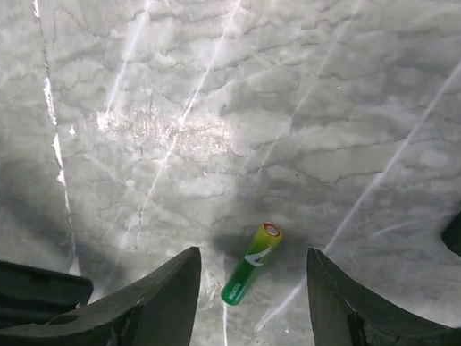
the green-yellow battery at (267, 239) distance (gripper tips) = 1.0cm
